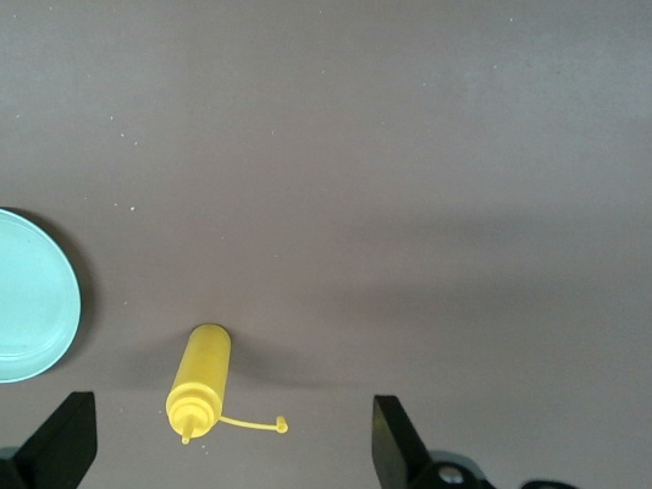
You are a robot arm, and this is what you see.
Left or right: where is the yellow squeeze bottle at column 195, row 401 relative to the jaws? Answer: Left
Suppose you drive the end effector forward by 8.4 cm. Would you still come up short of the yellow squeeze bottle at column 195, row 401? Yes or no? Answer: Yes
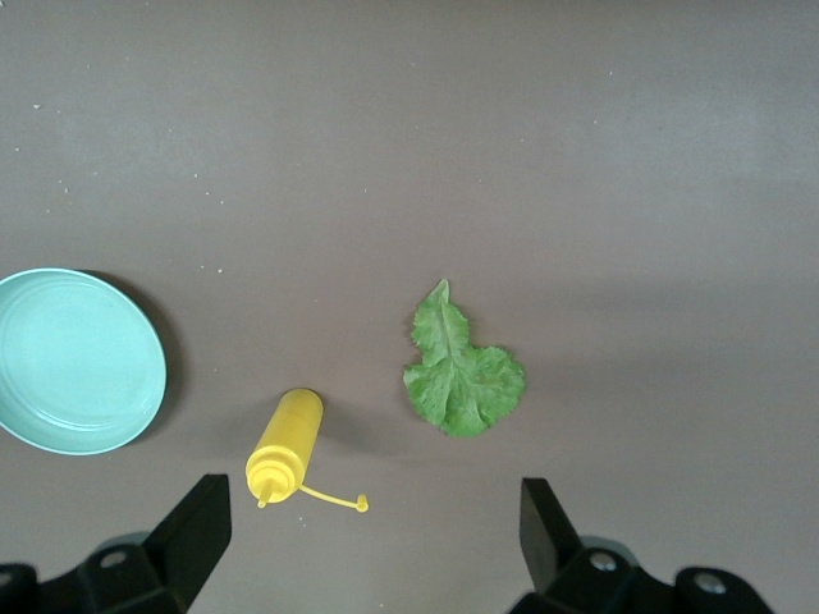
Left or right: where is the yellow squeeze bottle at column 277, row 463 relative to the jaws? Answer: Left
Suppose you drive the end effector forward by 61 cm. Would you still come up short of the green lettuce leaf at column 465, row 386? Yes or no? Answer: No
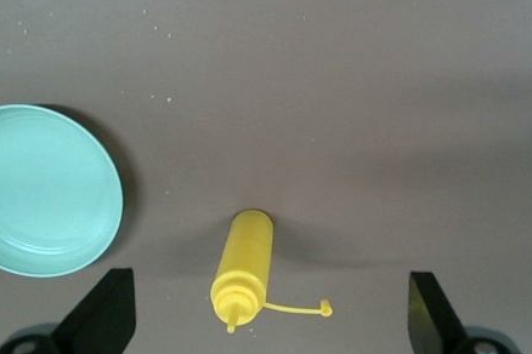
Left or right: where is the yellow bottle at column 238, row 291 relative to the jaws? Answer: Left
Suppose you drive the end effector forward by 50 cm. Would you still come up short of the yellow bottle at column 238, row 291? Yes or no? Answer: No
